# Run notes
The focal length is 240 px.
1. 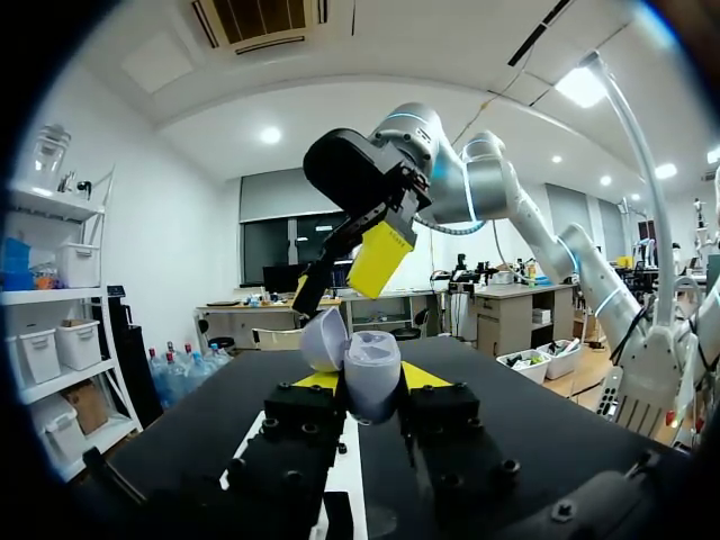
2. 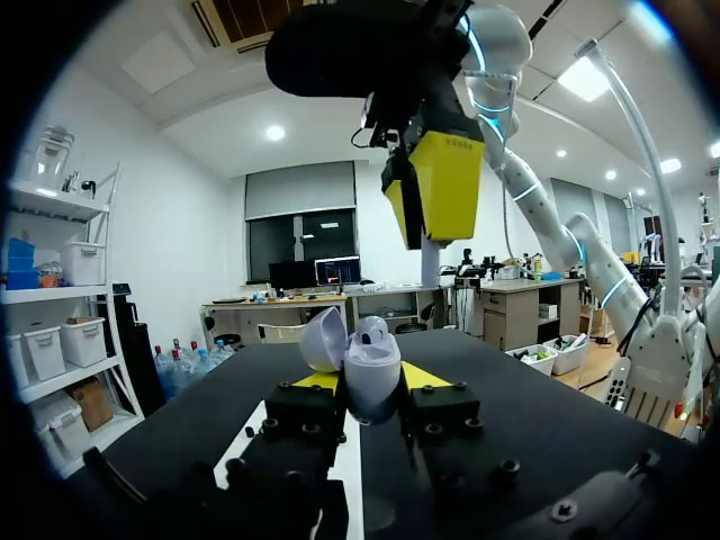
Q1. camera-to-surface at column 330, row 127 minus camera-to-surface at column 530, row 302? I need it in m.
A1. 0.51 m.

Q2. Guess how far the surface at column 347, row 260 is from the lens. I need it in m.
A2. 2.76 m.

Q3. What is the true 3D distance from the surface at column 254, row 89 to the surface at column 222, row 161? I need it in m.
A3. 1.36 m.

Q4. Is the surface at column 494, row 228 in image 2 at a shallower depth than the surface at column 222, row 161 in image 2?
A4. No.

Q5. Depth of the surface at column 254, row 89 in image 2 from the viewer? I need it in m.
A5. 1.28 m.

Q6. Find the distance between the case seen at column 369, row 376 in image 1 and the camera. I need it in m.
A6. 0.09 m.

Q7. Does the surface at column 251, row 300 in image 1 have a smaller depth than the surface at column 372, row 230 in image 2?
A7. Yes.

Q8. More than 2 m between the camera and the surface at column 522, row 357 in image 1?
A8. No.

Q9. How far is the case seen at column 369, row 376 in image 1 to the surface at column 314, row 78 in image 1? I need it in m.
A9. 2.07 m.

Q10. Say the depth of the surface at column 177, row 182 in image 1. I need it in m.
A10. 1.76 m.

